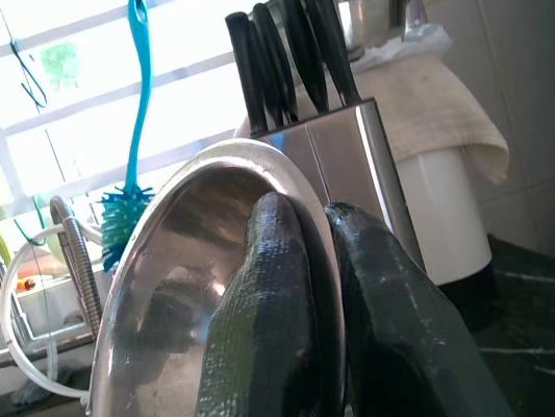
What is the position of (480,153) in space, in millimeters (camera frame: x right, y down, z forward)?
(210, -56, 433)

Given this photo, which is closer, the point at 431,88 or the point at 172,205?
the point at 172,205

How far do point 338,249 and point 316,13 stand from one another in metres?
0.288

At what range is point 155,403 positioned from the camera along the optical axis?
0.165 meters

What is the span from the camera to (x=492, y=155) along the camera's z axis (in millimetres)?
426

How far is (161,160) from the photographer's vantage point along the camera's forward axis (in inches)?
24.76

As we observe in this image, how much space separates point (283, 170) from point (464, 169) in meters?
0.398

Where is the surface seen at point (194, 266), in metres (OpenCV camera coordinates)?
(-0.036, 0.025, 0.177)

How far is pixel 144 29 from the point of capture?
53.9cm

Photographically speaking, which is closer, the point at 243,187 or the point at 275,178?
the point at 275,178

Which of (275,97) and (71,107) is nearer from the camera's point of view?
(275,97)

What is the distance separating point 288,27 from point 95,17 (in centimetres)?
39.6

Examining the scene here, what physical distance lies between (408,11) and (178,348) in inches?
16.26

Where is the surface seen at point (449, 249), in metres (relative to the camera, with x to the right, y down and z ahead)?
(0.180, 0.043, 0.443)

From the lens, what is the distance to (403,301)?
0.208 ft

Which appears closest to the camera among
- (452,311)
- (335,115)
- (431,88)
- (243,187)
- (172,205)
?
(452,311)

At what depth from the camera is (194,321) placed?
0.585 feet

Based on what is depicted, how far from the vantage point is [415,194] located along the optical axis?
1.414 ft

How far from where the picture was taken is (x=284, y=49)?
1.200 ft

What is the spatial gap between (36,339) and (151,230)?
0.478 m

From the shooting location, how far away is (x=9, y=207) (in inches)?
23.02

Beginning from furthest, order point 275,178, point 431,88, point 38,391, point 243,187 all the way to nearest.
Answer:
point 38,391, point 431,88, point 243,187, point 275,178
